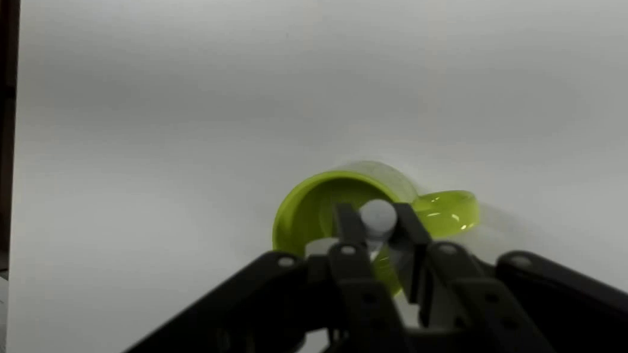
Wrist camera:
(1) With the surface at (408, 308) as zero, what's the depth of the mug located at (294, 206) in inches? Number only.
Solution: -2.9
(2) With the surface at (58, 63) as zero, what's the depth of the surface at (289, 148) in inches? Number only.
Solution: -2.3
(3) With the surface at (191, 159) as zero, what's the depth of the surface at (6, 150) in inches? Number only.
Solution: 48.0
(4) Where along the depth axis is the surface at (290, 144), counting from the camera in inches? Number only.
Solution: 14.2
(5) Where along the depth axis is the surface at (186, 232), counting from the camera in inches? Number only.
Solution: 15.7
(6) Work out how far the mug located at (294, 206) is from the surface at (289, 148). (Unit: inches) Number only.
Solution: 4.0
